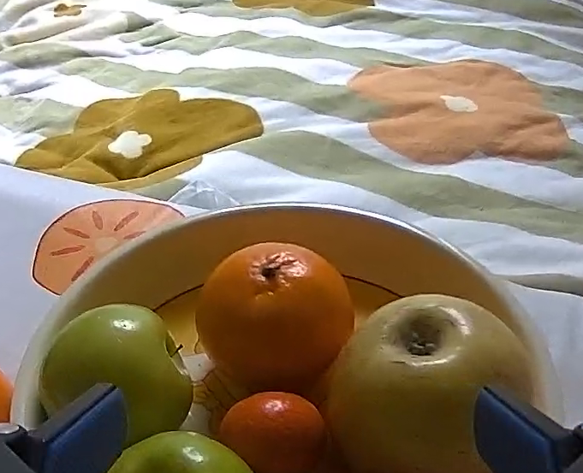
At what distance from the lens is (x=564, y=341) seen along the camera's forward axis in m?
0.27

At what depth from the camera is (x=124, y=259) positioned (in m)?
0.27

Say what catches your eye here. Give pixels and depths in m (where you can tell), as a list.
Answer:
- small mandarin (271,434): 0.199 m
- cream bowl (531,333)
- yellowish apple (424,402): 0.183 m

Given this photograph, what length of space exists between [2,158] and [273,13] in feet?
1.70

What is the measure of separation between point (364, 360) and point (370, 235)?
0.320ft

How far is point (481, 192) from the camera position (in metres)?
0.66

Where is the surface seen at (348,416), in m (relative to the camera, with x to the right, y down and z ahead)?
(0.018, 0.057, 0.197)

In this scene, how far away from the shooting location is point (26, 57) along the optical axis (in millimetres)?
952

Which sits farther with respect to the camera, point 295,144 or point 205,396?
point 295,144

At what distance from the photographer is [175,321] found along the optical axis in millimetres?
277

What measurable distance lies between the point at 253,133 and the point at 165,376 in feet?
1.84

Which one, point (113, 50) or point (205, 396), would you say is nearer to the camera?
point (205, 396)

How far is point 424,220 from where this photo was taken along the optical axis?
0.62 m

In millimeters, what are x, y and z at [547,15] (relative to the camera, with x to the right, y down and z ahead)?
(439, -382, 990)

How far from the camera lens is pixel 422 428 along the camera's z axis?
182 mm

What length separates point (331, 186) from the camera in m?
0.66

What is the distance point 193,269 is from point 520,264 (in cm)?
37.6

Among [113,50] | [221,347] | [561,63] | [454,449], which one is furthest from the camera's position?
[113,50]
